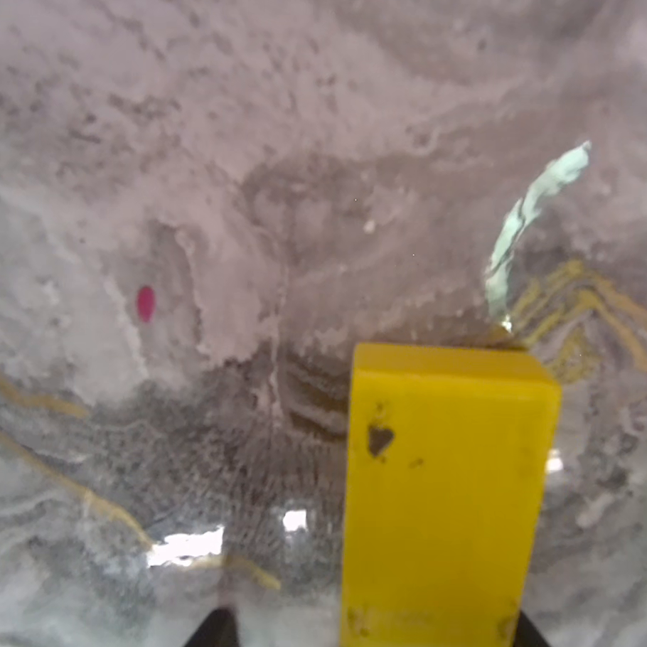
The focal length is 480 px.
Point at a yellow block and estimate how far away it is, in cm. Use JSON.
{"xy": [451, 413], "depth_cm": 6.5}
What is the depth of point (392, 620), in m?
0.077
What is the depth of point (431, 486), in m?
0.068
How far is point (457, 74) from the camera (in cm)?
6.5
